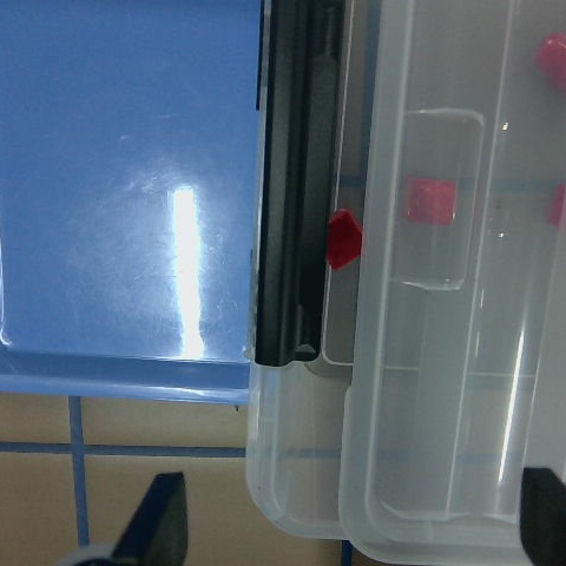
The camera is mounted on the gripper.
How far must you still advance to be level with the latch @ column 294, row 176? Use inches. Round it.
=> 4 inches
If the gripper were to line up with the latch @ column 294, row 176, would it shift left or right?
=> left
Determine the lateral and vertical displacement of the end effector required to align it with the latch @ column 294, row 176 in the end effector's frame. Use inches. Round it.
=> 1 inch left and 4 inches up
